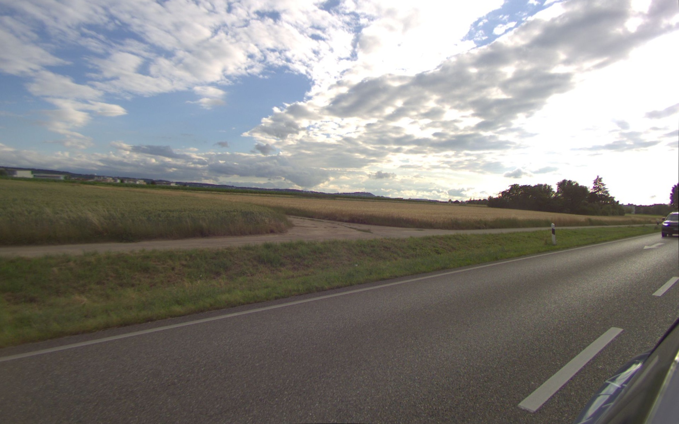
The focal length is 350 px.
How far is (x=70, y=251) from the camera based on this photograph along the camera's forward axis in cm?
927

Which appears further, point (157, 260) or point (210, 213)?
point (210, 213)

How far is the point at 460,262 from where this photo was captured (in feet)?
32.8

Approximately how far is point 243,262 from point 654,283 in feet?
31.2

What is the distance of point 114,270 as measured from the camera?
7832 mm

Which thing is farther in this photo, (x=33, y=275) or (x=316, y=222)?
(x=316, y=222)

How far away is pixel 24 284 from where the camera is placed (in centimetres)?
665

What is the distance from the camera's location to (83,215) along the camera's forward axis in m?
12.0

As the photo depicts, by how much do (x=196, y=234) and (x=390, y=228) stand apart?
12.4 m

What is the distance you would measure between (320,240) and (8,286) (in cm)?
953

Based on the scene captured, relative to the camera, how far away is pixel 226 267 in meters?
9.20

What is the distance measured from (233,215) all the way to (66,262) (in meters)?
8.28

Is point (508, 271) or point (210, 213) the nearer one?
point (508, 271)

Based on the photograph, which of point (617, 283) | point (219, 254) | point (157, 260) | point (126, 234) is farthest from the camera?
point (126, 234)

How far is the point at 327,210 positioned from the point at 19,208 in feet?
61.0

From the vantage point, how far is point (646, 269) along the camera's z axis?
366 inches

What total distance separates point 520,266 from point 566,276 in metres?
1.49

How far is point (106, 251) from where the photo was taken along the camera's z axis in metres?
8.45

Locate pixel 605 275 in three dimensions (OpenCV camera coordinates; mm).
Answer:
(6497, 1554, 8418)

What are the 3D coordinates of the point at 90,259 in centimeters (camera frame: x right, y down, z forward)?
(-553, 112, 792)

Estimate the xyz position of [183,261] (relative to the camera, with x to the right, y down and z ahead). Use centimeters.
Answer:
(-386, 132, 891)

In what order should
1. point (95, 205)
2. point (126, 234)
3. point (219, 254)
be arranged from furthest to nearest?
1. point (95, 205)
2. point (126, 234)
3. point (219, 254)

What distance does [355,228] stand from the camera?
806 inches
